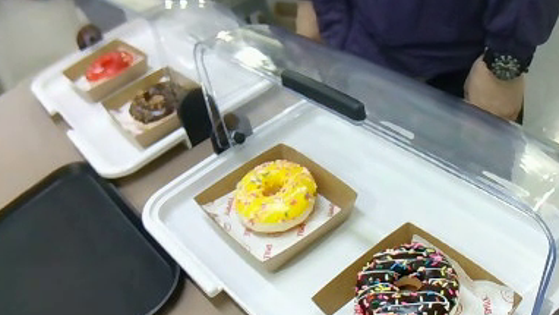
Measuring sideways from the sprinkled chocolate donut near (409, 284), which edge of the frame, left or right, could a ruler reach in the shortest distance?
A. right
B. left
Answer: A
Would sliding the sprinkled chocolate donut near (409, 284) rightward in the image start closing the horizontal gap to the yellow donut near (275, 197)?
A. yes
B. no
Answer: B
